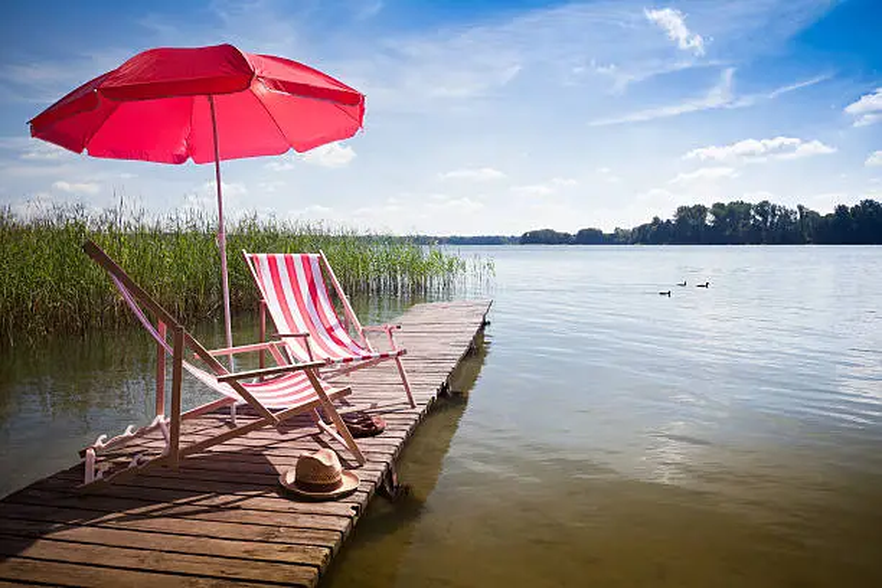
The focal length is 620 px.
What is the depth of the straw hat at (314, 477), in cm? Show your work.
Opposite edges: (279, 478), (359, 478)
Real size ≈ 35.0 cm
Apparent size = 359 − 279 = 80 px
Depth = focal length × real size / apparent size = 620 × 35.0 / 80 = 271.2 cm
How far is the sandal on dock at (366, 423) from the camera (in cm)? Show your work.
Opposite edges: (345, 425), (385, 422)
Real size ≈ 23.3 cm
Apparent size = √((385 − 345)² + (425 − 422)²) = 40 px
Depth = focal length × real size / apparent size = 620 × 23.3 / 40 = 361.1 cm
